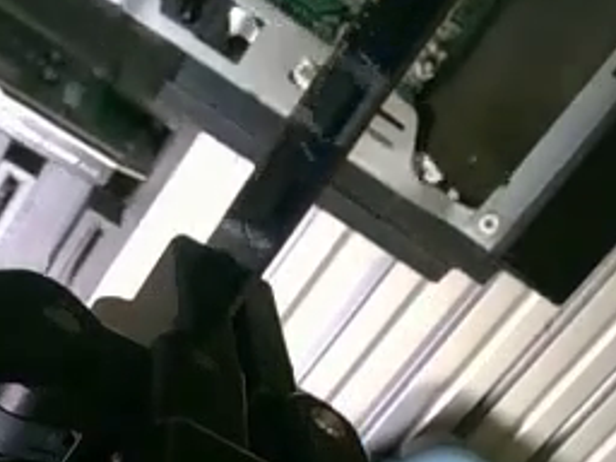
the depth at the spot at pixel column 376, row 61 (inches)? Answer in JSON.
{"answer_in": 5.6}
How far away does the spot at pixel column 554, row 212 sit from the point where this was shot (inches)? Answer in JSON.
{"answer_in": 8.4}
What's the camera depth reading for the spot at pixel column 316, row 97 (inches)? Answer in JSON.
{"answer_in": 5.8}
What's the camera's distance to the spot at pixel column 513, row 422 (inches)? Answer in JSON.
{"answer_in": 17.0}
